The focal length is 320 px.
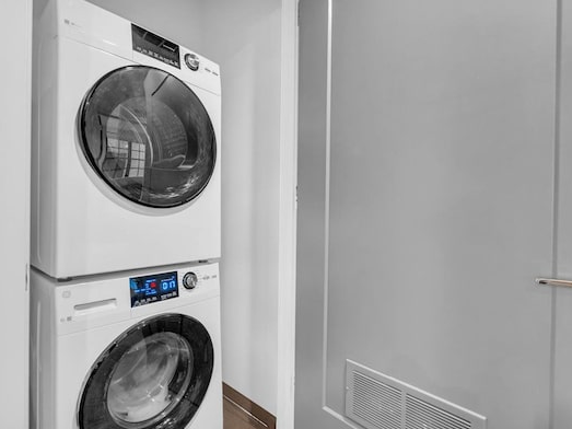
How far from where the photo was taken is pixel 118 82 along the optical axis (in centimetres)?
105

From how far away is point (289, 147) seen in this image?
142 cm

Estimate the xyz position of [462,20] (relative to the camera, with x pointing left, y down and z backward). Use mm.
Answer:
(-510, -565, -958)

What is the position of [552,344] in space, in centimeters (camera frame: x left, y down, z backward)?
(-66, 32, -82)

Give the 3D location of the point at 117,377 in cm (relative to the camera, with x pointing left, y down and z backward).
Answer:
(61, 59, -111)

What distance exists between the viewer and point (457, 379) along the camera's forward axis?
0.97m

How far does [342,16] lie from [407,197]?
75 centimetres

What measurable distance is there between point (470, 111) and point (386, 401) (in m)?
0.98

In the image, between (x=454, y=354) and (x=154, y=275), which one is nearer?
(x=454, y=354)

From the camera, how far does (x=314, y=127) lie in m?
1.34

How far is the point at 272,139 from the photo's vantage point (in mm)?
1569

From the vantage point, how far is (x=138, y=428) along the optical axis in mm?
1101

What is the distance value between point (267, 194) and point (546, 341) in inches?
45.7

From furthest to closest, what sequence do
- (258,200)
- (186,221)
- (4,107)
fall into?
(258,200) → (186,221) → (4,107)

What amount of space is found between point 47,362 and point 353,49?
150cm

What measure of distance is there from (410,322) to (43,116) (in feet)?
4.56

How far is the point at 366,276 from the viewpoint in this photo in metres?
1.17

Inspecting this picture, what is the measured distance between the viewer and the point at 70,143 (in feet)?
3.12

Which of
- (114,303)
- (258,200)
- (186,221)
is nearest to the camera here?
(114,303)

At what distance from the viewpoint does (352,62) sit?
1.21 m

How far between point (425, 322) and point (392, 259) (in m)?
0.22

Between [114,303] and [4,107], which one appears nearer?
[4,107]

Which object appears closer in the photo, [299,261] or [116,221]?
[116,221]
